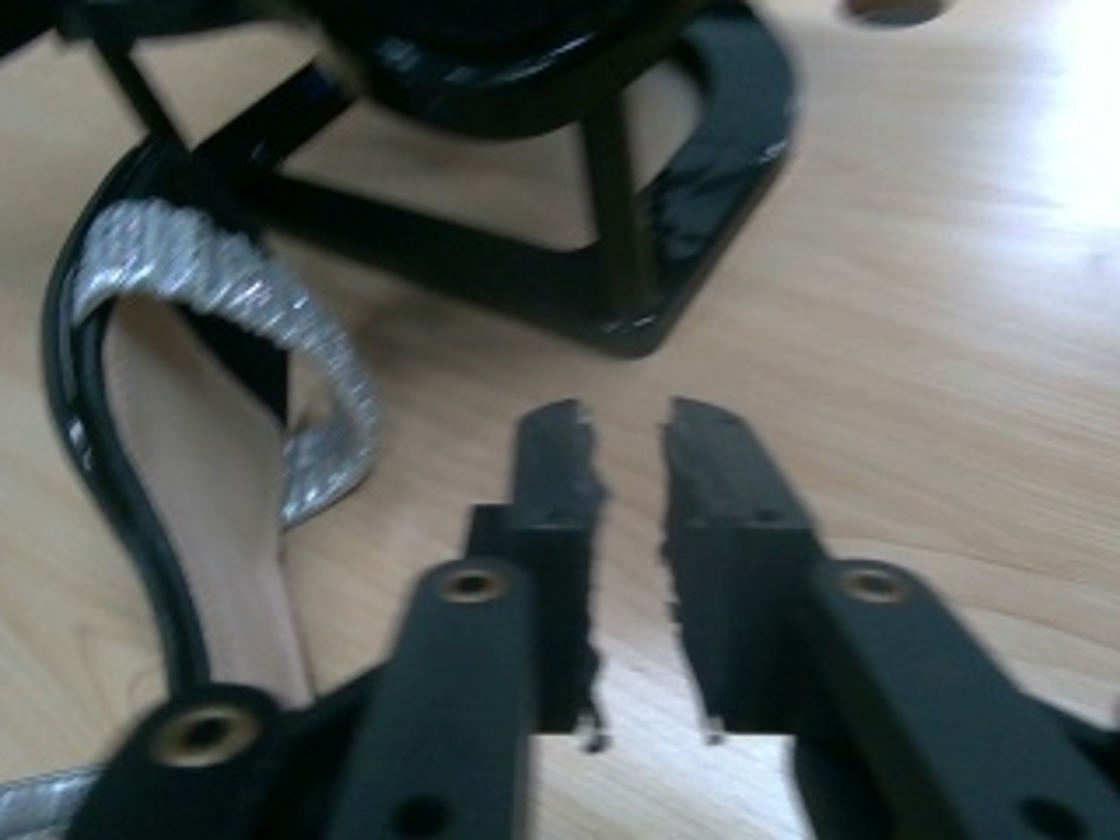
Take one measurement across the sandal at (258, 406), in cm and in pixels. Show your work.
True span ~ 7.5 cm
Opposite edges: (86, 479), (357, 365)
Span in the image = sqrt((357 - 86)**2 + (479 - 365)**2) = 294 px
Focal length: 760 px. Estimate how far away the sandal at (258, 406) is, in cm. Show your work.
Depth = focal length * true span / span in the image = 760 * 7.5 / 294 = 19.4 cm
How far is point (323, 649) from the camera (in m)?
0.214
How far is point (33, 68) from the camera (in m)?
0.498
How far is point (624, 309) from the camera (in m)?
0.249
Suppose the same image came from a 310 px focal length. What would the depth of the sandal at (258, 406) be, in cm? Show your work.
Depth = focal length * true span / span in the image = 310 * 7.5 / 294 = 7.9 cm
